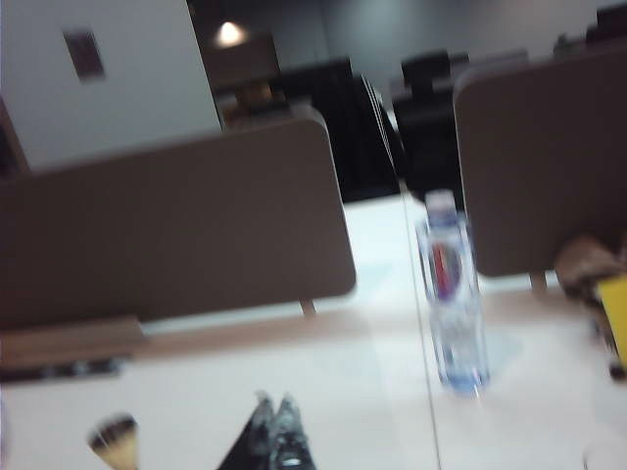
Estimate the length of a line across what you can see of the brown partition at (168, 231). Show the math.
Real size ≈ 32.2 cm
Edges: (157, 149), (180, 316)
Size in pixels = sqrt((180 - 157)^2 + (316 - 149)^2) = 169 px
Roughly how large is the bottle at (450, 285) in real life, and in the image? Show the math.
Real size ≈ 25.1 cm
Edges: (436, 191), (467, 392)
Size in pixels = sqrt((467 - 436)^2 + (392 - 191)^2) = 203 px
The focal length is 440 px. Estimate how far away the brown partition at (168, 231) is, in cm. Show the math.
Distance = focal length * real size / size in pixels = 440 * 32.2 / 169 = 83.8 cm
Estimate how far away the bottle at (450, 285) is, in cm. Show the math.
Distance = focal length * real size / size in pixels = 440 * 25.1 / 203 = 54.4 cm
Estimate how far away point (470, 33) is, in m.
4.094
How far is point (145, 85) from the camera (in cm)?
251.8
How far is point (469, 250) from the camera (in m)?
0.506
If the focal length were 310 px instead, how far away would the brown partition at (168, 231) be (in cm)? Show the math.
Distance = focal length * real size / size in pixels = 310 * 32.2 / 169 = 59.1 cm
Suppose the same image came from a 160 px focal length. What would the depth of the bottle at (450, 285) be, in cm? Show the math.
Distance = focal length * real size / size in pixels = 160 * 25.1 / 203 = 19.8 cm
